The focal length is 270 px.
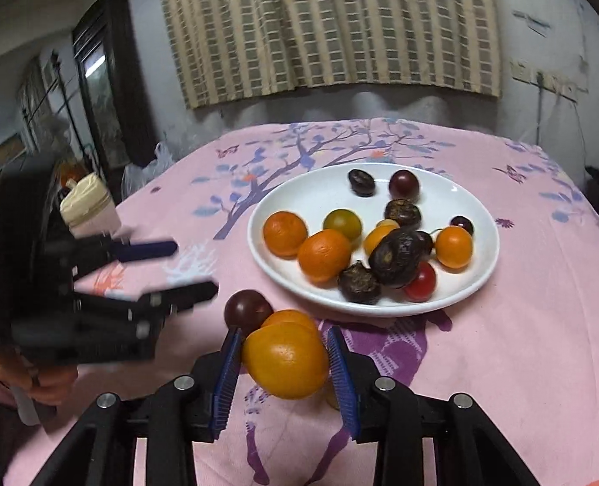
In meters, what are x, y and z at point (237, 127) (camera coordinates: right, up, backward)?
(-0.308, 0.602, -1.260)

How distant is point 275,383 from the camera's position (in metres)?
0.112

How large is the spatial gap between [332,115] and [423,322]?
1.071 meters

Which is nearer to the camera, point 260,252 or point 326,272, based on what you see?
point 326,272

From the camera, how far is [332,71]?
0.833 metres

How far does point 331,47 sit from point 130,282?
3.178 feet

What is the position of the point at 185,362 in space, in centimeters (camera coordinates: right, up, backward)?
(-9.2, -9.6, -18.8)

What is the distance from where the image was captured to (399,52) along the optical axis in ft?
2.421

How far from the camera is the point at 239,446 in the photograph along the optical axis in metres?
0.131

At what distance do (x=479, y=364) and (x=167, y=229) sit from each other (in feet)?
1.320

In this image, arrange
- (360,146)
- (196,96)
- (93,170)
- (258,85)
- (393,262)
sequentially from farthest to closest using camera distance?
(93,170), (196,96), (258,85), (360,146), (393,262)

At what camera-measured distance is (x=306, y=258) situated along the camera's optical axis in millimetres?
210

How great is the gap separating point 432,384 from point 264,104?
1267mm

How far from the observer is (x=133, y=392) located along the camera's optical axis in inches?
6.41

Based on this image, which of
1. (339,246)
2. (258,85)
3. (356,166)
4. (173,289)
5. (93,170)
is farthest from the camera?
(93,170)

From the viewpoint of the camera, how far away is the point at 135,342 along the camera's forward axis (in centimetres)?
10.7

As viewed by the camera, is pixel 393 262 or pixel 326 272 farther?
pixel 326 272

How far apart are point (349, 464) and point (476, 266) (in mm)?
187

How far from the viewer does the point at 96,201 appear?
0.293m

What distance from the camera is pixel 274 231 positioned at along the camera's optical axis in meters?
0.244

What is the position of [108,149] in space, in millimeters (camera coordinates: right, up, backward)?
(-1284, 680, -1413)

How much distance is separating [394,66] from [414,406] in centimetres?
104.7

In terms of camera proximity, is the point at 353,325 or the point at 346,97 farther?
the point at 346,97
